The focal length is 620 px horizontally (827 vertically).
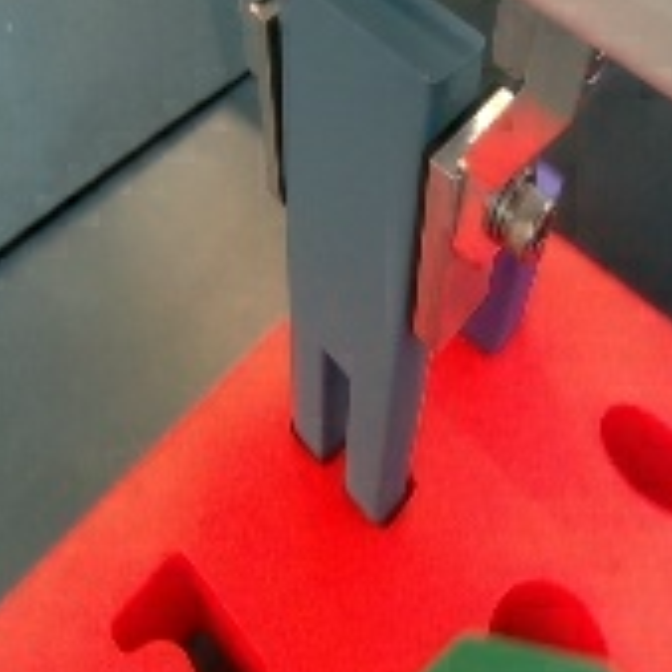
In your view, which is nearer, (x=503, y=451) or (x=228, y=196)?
(x=503, y=451)

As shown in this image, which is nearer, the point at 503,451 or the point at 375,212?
the point at 375,212

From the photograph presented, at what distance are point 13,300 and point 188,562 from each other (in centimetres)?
17.1

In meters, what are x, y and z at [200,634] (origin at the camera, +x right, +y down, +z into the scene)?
(-0.048, 0.080, 0.219)

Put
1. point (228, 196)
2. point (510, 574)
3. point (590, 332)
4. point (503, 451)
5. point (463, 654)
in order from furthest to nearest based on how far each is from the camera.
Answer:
point (228, 196), point (590, 332), point (503, 451), point (510, 574), point (463, 654)

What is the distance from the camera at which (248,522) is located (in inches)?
7.64

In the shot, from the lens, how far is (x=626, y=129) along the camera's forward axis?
0.902 ft

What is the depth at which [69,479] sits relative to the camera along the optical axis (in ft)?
0.839

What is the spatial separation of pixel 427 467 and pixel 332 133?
0.350 feet

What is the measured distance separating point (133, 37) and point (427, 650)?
300 mm

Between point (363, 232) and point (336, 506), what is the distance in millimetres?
88

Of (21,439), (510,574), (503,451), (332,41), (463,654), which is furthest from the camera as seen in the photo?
(21,439)

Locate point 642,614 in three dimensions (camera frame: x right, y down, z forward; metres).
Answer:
(0.092, 0.063, 0.182)

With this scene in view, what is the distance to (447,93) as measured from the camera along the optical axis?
0.343 ft

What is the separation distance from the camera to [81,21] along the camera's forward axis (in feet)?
1.116

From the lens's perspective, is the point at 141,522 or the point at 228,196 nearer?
the point at 141,522

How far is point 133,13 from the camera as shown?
1.167 ft

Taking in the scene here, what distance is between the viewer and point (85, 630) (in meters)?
0.176

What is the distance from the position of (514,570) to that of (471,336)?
0.067 m

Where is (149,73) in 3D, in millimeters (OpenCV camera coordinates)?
(-107, -113, 359)

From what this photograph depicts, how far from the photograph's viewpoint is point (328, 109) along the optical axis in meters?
0.123

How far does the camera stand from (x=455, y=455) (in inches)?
8.17

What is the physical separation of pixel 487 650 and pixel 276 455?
136mm
